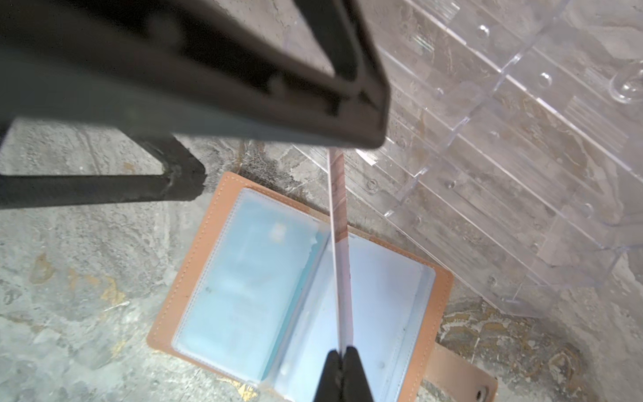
Judge whether the card holder @ [207, 256] lies more than 400 mm away from the camera. Yes or no?
=> no
How far does the camera sit from the light blue credit card @ [247, 265]? In millimeters, please. Roughly is fine. Just the number.
=> 182
Tell me if pixel [504, 227] is nearer to the camera than 83 mm. Yes or no?
=> no
Depth reading at pixel [63, 312]? In millimeters, please. Roughly is fine. Just the number.
=> 192
Tell me how far into the scene pixel [409, 109] sits, measured from the camera. In millimeters, please. Roughly is fine. Just the number.
=> 206
